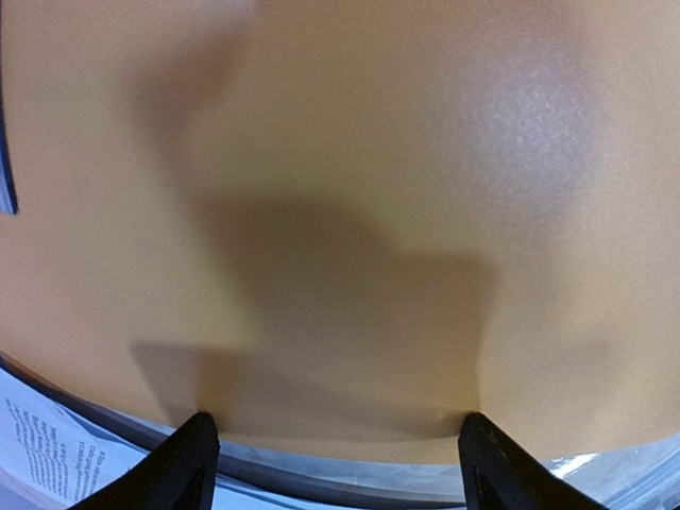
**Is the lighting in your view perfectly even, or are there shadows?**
It's uneven, with soft dark shadows falling across the tan surface.

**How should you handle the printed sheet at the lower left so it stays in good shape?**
Gently, without creasing or tearing it.

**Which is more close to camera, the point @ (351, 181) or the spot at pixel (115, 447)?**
the point @ (351, 181)

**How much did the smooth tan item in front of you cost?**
I can't tell its price from the photo.

